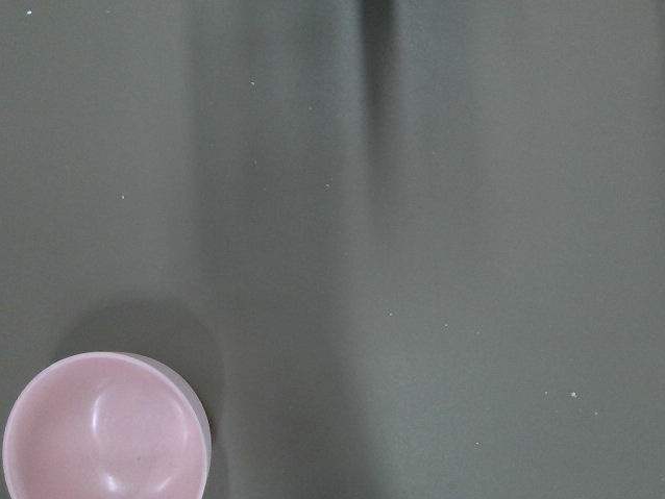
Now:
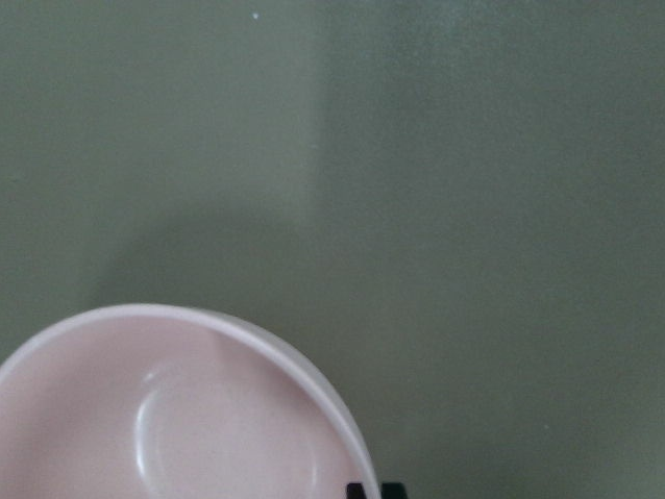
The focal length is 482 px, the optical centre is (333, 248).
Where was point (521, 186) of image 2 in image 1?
[268, 282]
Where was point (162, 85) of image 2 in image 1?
[72, 237]
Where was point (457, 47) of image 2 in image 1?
[230, 212]
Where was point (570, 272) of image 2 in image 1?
[295, 324]
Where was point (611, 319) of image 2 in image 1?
[316, 346]
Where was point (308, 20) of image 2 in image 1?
[151, 199]
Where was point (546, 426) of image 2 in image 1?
[291, 405]
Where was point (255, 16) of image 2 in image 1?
[122, 197]
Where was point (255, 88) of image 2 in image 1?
[126, 236]
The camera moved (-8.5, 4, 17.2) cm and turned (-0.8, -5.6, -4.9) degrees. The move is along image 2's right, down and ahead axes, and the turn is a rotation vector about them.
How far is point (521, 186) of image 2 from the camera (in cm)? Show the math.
In image 1: (268, 282)
Lens distortion: small
Corrected for the turn = (268, 282) rotated by (0.8, 5.6, 4.9) degrees = (313, 271)
Parallax in x = 313 − 521 = -208 px
Pixels from centre = 313 − 333 = -20 px
Depth = (focal length × move right − pixels from centre × move ahead) ÷ parallax = (482 × (-8.5) − (-20) × 17.2) ÷ (-208) = (-4097 − (-344)) ÷ (-208) = -3753 ÷ (-208) = 18.0 cm
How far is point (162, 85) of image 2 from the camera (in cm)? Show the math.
In image 1: (72, 237)
Lens distortion: small
Corrected for the turn = (72, 237) rotated by (0.8, 5.6, 4.9) degrees = (132, 212)
Parallax in y = 212 − 85 = 127 px
Pixels from centre = 212 − 248 = -36 px
Depth = (focal length × move down − pixels from centre × move ahead) ÷ parallax = (482 × 4 − (-36) × 17.2) ÷ 127 = (1928 − (-619.2)) ÷ 127 = 2547.2 ÷ 127 = 20.1 cm
